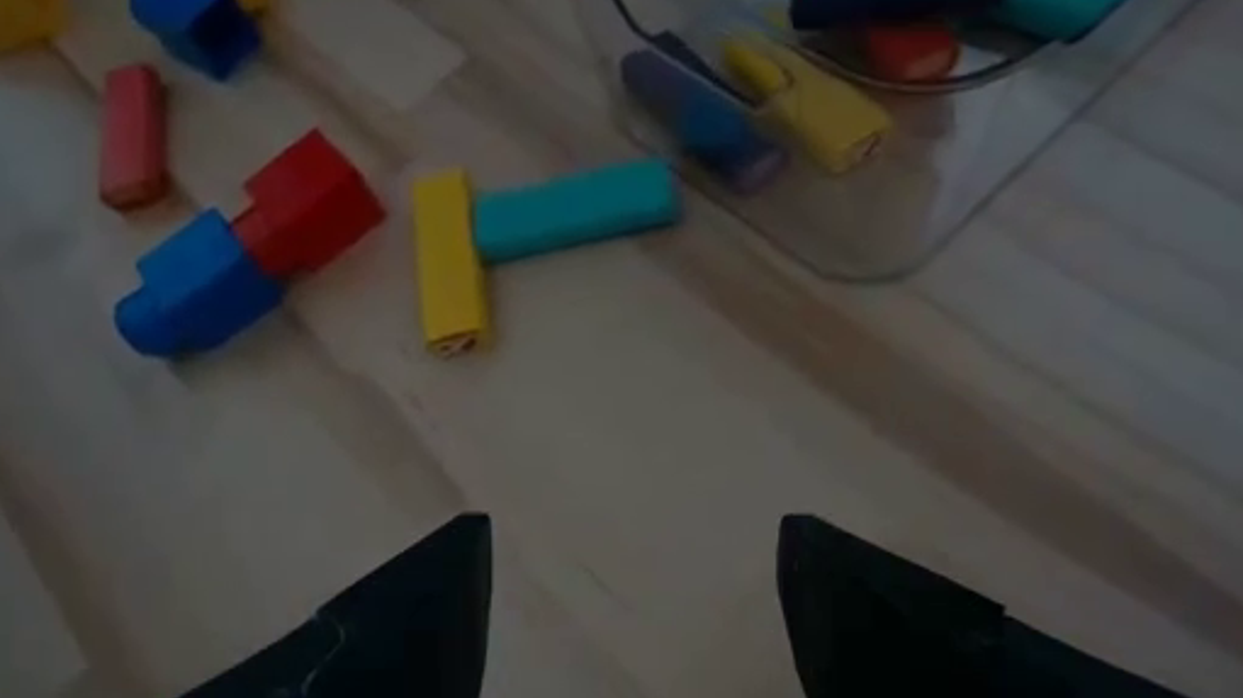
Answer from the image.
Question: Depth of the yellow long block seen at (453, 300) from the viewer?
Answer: roughly 29.0 centimeters

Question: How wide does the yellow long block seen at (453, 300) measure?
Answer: roughly 2.3 centimeters

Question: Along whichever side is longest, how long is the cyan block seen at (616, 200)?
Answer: roughly 7.7 centimeters

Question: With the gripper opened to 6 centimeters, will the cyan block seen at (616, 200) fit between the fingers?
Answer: yes

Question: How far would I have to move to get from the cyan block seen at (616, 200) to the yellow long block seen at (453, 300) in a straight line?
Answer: roughly 7.1 centimeters

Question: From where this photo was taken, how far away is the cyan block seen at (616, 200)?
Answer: roughly 29.4 centimeters

